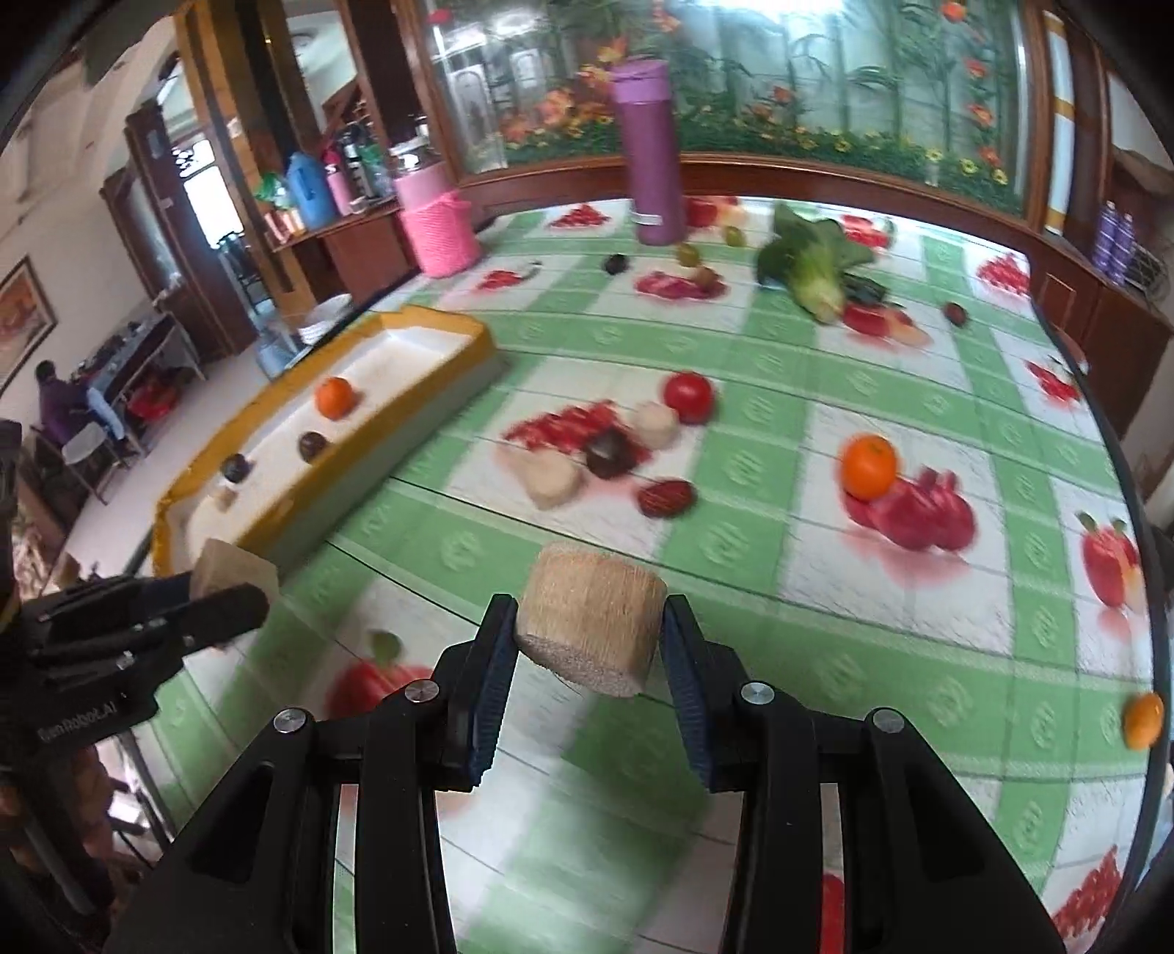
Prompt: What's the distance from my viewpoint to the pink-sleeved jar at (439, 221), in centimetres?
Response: Depth: 44.3 centimetres.

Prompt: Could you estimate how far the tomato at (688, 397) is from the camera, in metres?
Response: Somewhere near 0.243 metres.

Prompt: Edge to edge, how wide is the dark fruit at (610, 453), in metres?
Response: The dark fruit at (610, 453): about 0.027 metres.

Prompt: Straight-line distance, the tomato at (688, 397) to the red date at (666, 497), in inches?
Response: I get 2.6 inches.

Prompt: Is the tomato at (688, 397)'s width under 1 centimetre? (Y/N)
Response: N

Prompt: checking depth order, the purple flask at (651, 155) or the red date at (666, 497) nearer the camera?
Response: Should be the red date.

